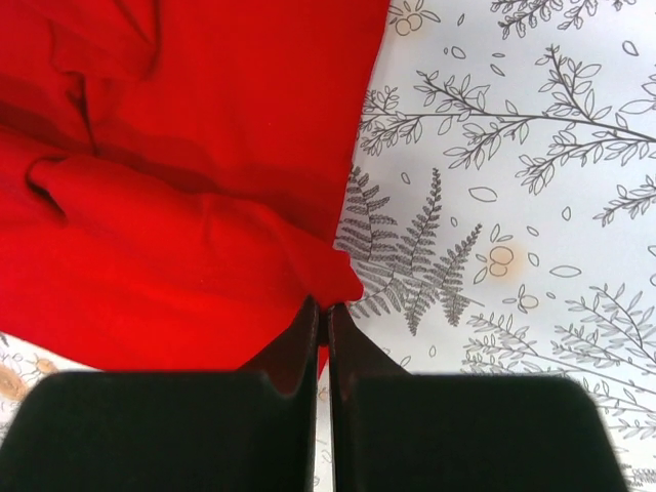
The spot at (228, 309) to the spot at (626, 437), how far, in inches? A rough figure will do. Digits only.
8

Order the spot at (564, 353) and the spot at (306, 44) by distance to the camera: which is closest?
spot at (306, 44)

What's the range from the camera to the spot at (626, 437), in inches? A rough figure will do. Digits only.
7

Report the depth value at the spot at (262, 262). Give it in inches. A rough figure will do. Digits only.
6

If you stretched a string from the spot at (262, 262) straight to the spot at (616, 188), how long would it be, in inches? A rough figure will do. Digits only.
5

